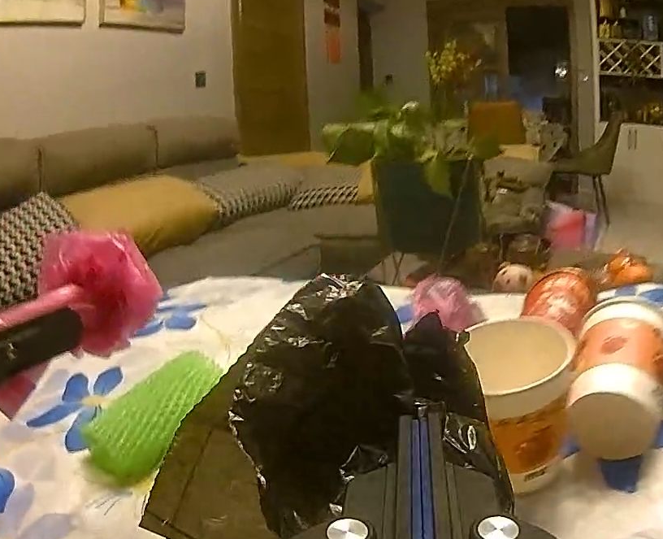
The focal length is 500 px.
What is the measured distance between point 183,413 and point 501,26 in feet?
17.253

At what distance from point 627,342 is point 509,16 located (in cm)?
524.6

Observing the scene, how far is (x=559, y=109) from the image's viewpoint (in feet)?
14.734

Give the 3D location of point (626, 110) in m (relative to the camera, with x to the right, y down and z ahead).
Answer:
(2.795, -1.631, 4.108)

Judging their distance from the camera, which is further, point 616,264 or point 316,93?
point 316,93

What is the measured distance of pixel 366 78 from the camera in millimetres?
4929

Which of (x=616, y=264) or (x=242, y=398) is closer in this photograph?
(x=242, y=398)

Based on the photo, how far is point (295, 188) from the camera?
8.023ft

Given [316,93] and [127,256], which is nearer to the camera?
[127,256]

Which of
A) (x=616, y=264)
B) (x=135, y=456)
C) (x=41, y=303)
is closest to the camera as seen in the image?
(x=41, y=303)

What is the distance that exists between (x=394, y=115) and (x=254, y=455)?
677 millimetres

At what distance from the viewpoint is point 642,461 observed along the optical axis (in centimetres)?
22.1

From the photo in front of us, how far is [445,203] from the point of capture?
749 millimetres

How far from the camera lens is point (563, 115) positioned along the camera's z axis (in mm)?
4483

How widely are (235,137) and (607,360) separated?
264.7cm

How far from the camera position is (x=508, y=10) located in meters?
4.453

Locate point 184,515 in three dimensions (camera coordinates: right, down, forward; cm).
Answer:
(-5.0, 7.6, 14.2)

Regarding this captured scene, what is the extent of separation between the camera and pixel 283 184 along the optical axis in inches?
94.21

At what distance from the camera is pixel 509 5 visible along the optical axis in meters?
4.412

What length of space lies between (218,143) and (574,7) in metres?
3.858

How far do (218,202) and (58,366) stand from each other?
5.539 feet

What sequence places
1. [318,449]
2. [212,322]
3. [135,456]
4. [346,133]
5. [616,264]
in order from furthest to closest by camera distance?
1. [616,264]
2. [346,133]
3. [212,322]
4. [135,456]
5. [318,449]

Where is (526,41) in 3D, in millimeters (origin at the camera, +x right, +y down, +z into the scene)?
(1887, -2381, 4471)
